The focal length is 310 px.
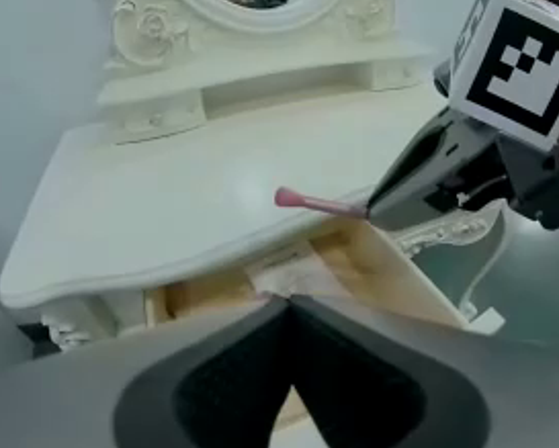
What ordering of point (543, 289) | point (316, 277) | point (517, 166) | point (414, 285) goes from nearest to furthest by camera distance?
point (517, 166), point (414, 285), point (316, 277), point (543, 289)

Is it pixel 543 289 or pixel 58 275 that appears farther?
pixel 543 289

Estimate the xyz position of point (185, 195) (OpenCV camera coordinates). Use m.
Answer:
(-0.126, -0.036, 0.405)

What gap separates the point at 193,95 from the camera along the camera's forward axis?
0.504 metres

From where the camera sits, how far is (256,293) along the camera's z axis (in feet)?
1.474

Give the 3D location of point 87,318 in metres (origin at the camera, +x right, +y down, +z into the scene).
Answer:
(-0.248, 0.133, 0.376)

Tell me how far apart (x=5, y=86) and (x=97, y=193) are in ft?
1.283

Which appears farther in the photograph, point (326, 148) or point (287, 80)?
point (287, 80)

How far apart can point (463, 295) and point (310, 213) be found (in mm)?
842

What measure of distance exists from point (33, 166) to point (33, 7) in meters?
0.359

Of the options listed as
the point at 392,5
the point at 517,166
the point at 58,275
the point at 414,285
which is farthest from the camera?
the point at 392,5

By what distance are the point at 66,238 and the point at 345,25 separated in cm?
70.4

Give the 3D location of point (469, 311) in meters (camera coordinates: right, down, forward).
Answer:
(0.657, 0.334, 1.004)

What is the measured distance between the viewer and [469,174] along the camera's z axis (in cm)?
18.0

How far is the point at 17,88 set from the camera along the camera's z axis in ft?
1.622

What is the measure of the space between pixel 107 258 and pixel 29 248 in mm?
123

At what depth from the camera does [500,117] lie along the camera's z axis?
0.441 ft

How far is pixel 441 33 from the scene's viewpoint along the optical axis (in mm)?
742

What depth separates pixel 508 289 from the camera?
1.099m

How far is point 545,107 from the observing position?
122mm

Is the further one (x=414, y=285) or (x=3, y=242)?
(x=3, y=242)

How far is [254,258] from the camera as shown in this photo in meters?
0.486

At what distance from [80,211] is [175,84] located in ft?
0.872
